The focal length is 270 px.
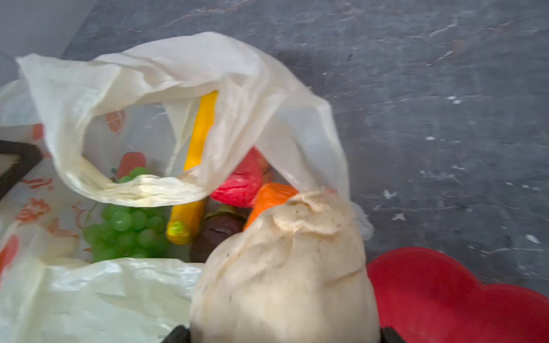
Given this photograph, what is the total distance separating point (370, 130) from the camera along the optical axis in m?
0.30

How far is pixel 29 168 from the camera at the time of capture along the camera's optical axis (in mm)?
246

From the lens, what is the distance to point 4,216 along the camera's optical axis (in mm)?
220

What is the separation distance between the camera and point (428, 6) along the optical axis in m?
0.35

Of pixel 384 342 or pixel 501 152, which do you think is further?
pixel 501 152

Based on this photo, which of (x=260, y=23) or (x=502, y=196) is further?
(x=260, y=23)

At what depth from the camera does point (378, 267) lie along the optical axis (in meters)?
0.20

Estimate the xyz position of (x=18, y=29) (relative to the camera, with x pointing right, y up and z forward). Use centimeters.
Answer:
(-46.5, 24.2, 51.8)

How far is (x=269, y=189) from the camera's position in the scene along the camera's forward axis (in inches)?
9.36

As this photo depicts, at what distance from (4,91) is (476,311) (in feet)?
1.37

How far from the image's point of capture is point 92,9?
1.764 ft

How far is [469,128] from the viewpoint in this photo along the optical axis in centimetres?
27.7

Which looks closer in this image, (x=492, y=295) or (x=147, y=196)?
(x=147, y=196)

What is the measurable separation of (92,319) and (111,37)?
18.59 inches

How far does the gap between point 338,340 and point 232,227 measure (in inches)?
7.54

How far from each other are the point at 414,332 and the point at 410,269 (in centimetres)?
6.2

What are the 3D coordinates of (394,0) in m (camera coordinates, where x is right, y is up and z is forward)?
(0.164, 0.217, 0.366)
